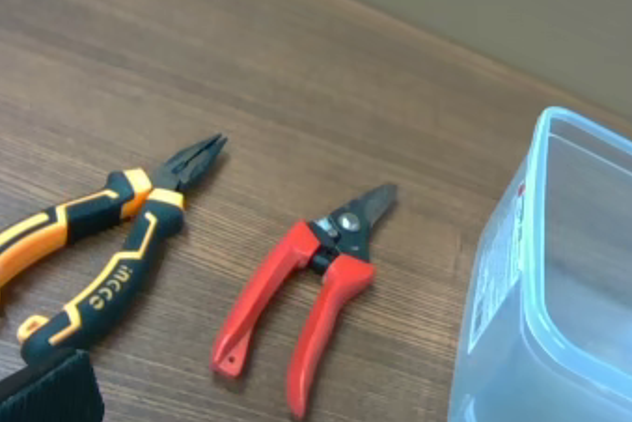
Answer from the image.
<question>How far does the pliers seen at (140, 196) sit to either side of the jaws in cm?</question>
<answer>11.9 cm to the left</answer>
<question>how far do the fingers have to go forward to get to the pliers seen at (140, 196)
I need it in cm.</question>
<answer>18.2 cm</answer>
